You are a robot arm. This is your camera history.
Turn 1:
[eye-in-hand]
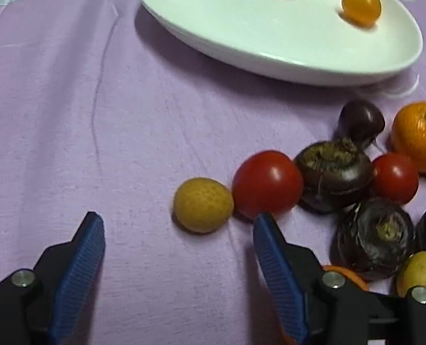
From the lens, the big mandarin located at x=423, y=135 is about 15.5 centimetres away.
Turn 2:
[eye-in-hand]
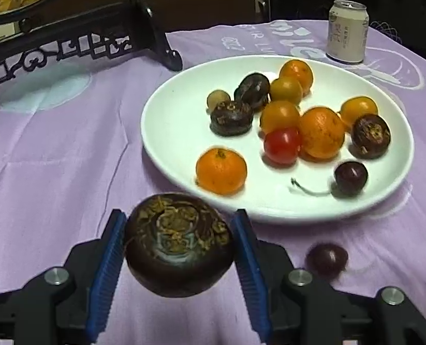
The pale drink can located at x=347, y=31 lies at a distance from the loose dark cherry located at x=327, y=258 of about 37.1 centimetres.
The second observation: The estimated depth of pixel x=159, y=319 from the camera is 17.8 centimetres.
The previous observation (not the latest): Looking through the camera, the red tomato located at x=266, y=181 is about 13.1 centimetres away.
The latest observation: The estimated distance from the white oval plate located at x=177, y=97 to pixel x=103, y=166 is 11.0 centimetres.
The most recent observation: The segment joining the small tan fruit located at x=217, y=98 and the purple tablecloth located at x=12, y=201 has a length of 22.4 centimetres.
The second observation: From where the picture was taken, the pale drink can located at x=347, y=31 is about 41.2 centimetres away.
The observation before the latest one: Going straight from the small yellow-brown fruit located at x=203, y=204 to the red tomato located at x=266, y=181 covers 2.8 centimetres.
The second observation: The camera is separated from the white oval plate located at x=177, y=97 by 33.0 centimetres.
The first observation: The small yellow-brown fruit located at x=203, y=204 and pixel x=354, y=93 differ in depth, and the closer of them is the small yellow-brown fruit located at x=203, y=204.
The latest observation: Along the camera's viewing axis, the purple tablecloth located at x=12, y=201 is 24.5 centimetres out.
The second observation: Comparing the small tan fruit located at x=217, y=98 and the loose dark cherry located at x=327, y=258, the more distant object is the small tan fruit.
